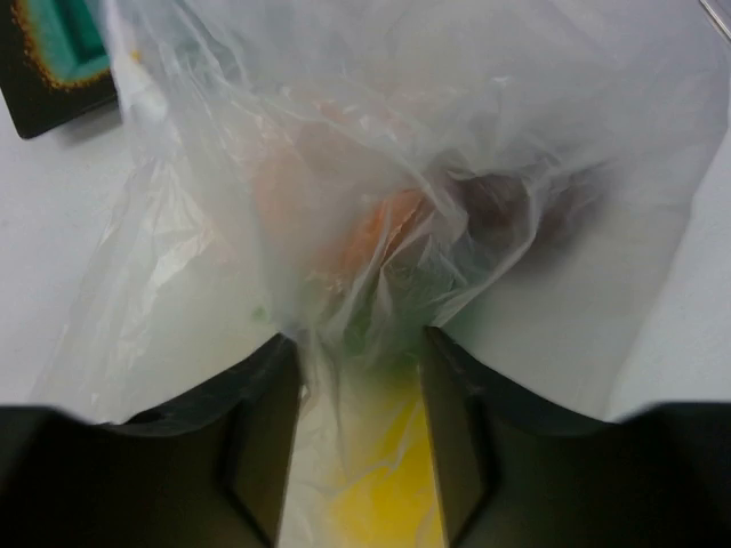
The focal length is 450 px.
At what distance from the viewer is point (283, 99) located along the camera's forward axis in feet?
0.857

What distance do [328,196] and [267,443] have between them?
0.516 feet

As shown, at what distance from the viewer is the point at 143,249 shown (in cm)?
27.3

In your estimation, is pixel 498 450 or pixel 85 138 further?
pixel 85 138

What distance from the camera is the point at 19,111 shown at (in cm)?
26.2

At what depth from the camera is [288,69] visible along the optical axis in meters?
0.267

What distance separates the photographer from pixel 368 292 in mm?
205

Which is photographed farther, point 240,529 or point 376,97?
point 376,97

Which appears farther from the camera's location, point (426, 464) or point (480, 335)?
point (480, 335)

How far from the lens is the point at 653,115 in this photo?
253 millimetres

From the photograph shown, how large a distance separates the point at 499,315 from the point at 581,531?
0.214m

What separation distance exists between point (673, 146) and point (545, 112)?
7.6 cm

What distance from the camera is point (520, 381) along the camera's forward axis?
9.92 inches

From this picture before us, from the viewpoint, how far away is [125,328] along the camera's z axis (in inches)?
10.72

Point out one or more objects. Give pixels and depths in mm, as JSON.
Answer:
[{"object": "orange fruit", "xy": [378, 235], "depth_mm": 212}]

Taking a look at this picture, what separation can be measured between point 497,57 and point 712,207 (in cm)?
14.7

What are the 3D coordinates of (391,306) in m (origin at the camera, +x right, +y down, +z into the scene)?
(0.014, 0.016, 0.207)

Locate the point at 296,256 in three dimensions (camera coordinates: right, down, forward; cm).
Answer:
(-3.3, -0.8, 22.9)
